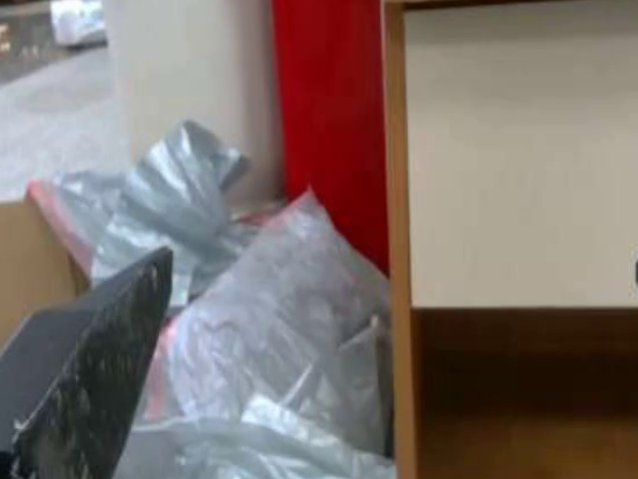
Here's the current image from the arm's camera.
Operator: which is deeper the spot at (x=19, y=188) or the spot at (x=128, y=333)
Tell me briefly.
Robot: The spot at (x=19, y=188), I'd say.
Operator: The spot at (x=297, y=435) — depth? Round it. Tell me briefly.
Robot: 46 cm or so.
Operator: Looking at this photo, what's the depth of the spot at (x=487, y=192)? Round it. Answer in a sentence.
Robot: It's 35 cm away.
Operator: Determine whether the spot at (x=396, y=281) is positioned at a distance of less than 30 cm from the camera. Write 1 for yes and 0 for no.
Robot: 0
